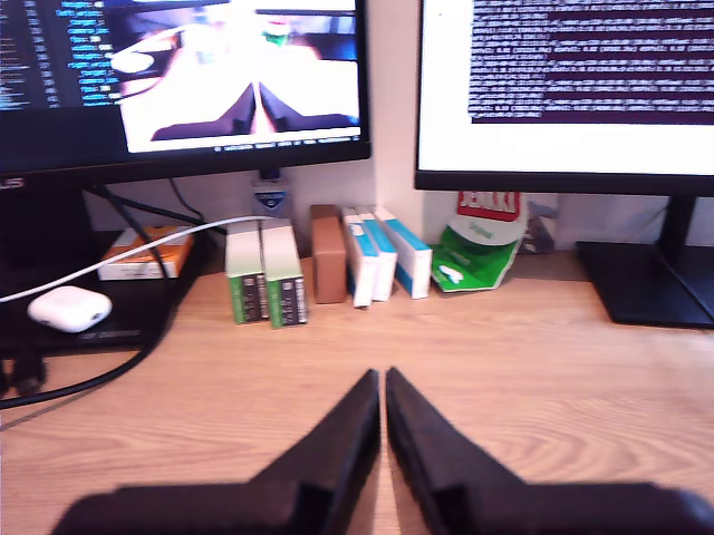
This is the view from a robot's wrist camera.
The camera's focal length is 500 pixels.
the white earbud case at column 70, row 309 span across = 0.06 meters
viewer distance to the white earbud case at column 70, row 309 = 0.42 meters
